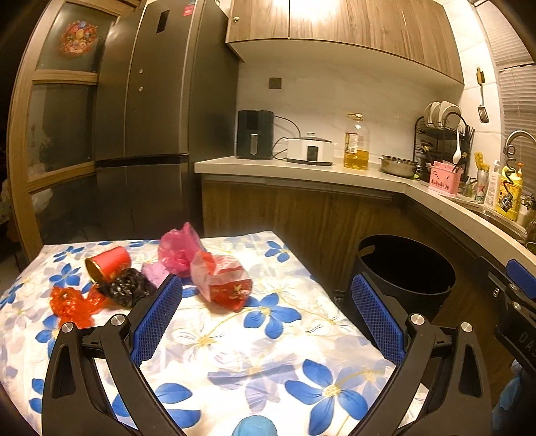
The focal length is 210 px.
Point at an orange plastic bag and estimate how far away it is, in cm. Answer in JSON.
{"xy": [220, 277], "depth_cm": 27.0}
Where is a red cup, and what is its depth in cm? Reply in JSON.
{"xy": [105, 265], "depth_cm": 27.3}
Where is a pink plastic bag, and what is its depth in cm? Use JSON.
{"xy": [179, 246], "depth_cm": 33.0}
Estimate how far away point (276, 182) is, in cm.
88.6
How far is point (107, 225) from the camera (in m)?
1.03
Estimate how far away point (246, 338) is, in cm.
24.5
